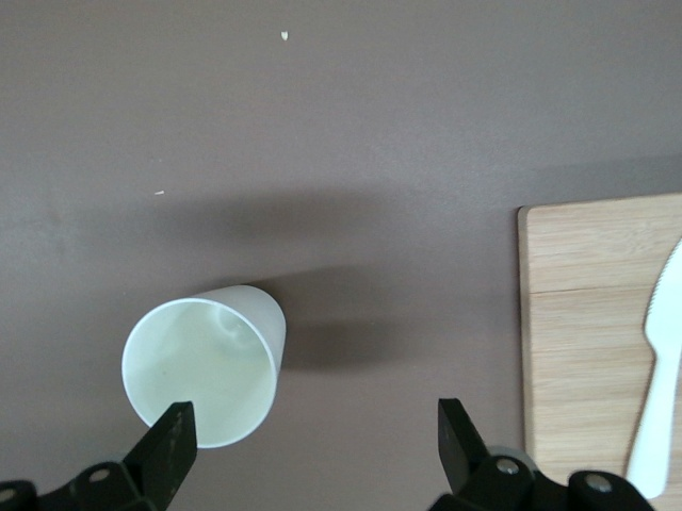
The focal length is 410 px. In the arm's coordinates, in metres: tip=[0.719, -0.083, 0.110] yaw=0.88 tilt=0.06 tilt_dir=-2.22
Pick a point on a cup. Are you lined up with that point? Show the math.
Cup: pixel (207, 350)
Spot straight below the gripper: (336, 327)
Error right in the picture ≈ -0.083 m
Error up in the picture ≈ -0.013 m
Picture right, in the arm's axes = (cos(yaw), sin(yaw)) = (cos(0.88), sin(0.88)) = (0.637, 0.771)
Picture up, in the arm's axes = (-sin(yaw), cos(yaw)) = (-0.771, 0.637)
Move = error right * picture right + error up * picture up = -0.083 * (0.637, 0.771) + (-0.013) * (-0.771, 0.637) = (-0.043, -0.072) m
Target = tip + move = (0.719, -0.083) + (-0.043, -0.072) = (0.676, -0.155) m
Length of the move = sqrt((-0.043)^2 + (-0.072)^2) = 0.084 m
Lined up (within 0.02 m)? 0.084 >= 0.02, so no
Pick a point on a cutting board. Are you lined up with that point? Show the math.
Cutting board: pixel (593, 258)
Spot straight below the gripper: (336, 327)
Error right in the picture ≈ 0.157 m
Error up in the picture ≈ 0.048 m
Picture right, in the arm's axes = (cos(yaw), sin(yaw)) = (cos(0.88), sin(0.88)) = (0.637, 0.771)
Picture up, in the arm's axes = (-sin(yaw), cos(yaw)) = (-0.771, 0.637)
Move = error right * picture right + error up * picture up = 0.157 * (0.637, 0.771) + 0.048 * (-0.771, 0.637) = (0.063, 0.152) m
Target = tip + move = (0.719, -0.083) + (0.063, 0.152) = (0.782, 0.069) m
Length of the move = sqrt(0.063^2 + 0.152^2) = 0.165 m
Lined up (within 0.02 m)? 0.165 >= 0.02, so no
